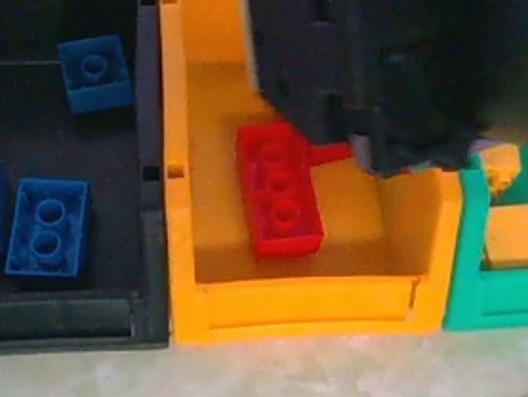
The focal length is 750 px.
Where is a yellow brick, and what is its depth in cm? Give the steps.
Pixel: (519, 235)
Edges: (521, 204), (525, 265)
Size in pixels = sqrt((525 - 521)^2 + (265 - 204)^2) = 61 px
Actual size ≈ 3.0 cm
Distance from the camera = focal length * actual size / size in pixels = 750 * 3.0 / 61 = 36.9 cm
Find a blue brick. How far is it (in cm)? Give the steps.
Pixel: (50, 235)
Edges: (46, 275), (51, 180)
Size in pixels = sqrt((51 - 46)^2 + (275 - 180)^2) = 95 px
Actual size ≈ 4.5 cm
Distance from the camera = focal length * actual size / size in pixels = 750 * 4.5 / 95 = 35.5 cm
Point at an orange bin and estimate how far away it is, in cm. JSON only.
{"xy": [317, 296], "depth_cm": 32.3}
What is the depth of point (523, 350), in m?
0.37
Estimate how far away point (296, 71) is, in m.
0.20
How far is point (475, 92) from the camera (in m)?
0.18
